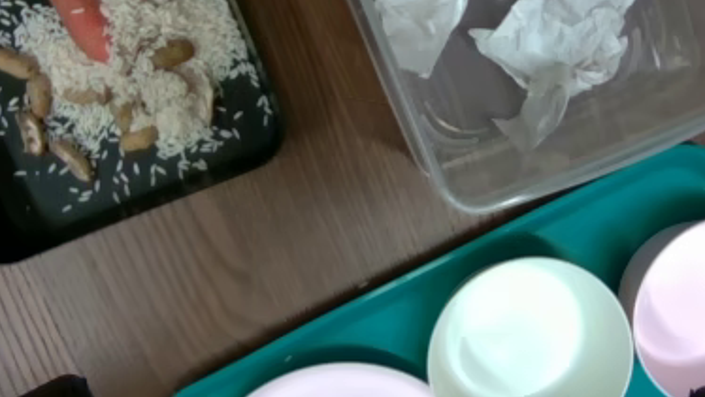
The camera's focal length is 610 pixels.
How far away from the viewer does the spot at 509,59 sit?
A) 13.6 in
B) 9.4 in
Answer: A)
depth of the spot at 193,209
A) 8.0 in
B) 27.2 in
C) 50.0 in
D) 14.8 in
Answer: D)
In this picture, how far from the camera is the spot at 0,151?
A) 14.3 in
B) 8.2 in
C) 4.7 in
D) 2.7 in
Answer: A)
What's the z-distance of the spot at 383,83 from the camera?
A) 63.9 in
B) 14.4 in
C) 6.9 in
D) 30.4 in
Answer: B)
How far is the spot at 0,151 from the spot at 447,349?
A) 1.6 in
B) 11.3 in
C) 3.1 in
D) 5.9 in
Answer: B)
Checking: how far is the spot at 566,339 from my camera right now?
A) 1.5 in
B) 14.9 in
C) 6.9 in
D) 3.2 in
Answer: B)
